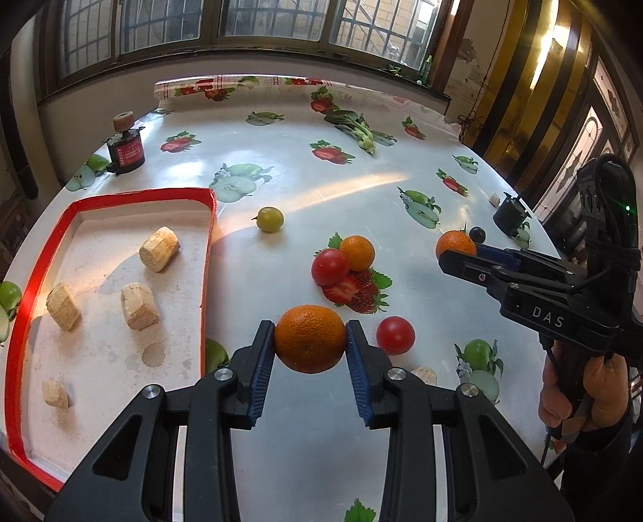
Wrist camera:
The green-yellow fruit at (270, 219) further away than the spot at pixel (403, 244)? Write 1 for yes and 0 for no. 0
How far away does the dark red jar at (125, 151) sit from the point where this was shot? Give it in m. 0.26 m.
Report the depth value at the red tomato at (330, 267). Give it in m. 0.21 m.
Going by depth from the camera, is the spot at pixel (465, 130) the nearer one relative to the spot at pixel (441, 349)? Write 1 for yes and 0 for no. 0
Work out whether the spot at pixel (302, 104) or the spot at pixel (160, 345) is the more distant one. The spot at pixel (302, 104).
